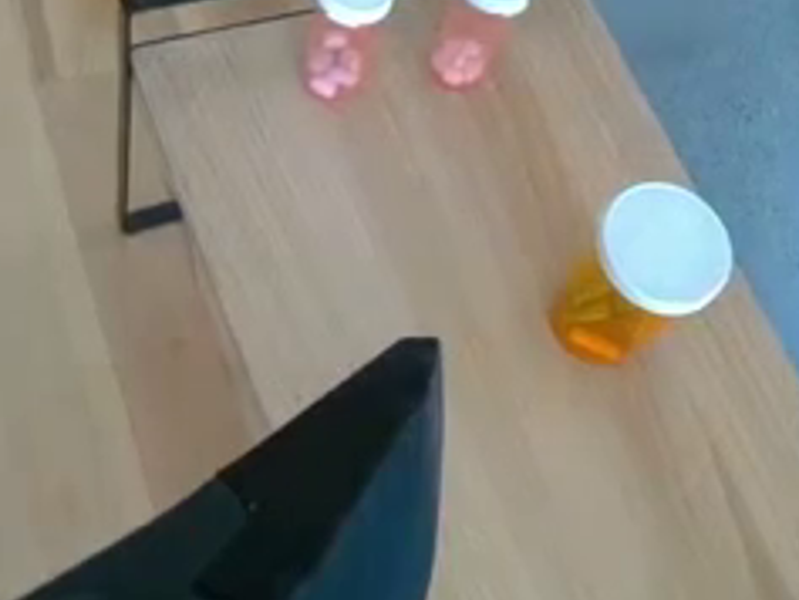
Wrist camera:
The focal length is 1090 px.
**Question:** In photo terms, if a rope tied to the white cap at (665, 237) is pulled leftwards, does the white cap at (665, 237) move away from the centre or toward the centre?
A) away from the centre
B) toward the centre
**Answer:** B) toward the centre

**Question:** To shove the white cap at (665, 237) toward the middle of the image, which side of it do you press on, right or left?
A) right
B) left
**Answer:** A) right

